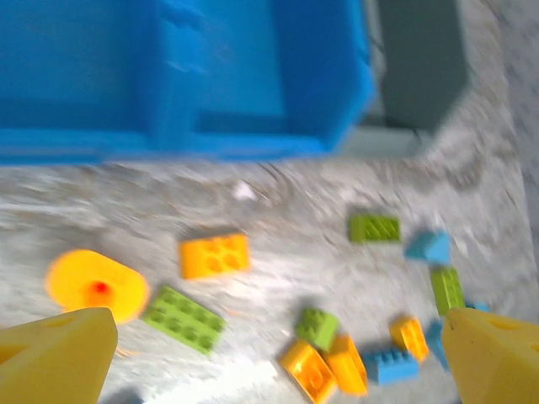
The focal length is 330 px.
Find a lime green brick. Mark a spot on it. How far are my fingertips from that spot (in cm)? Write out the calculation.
Where the fingertips would meet: at (278, 326), depth ≈ 9.3 cm
Lime green brick: at (444, 278), depth ≈ 43.5 cm
Ahead = object depth − fingertip depth = 43.5 − 9.3 = 34.2 cm
Right of the fingertips ≈ 22.5 cm
Down from the fingertips ≈ 6.5 cm
Distance = √(ahead² + right² + down²) = √(34.2² + 22.5² + 6.5²) = 41.5 cm
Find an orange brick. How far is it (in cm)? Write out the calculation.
Position in the image: (301, 361)
Edge pixels: (297, 383), (323, 361)
Span in the image = √((323 − 297)² + (383 − 361)²) = 34 px
True span ≈ 3.2 cm
Depth = focal length × true span / span in the image = 330 × 3.2 / 34 = 31.1 cm
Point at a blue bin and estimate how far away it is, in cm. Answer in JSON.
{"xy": [109, 80], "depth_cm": 26.6}
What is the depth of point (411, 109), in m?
0.41
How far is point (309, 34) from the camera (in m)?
0.33
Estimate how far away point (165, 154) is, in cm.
23.9
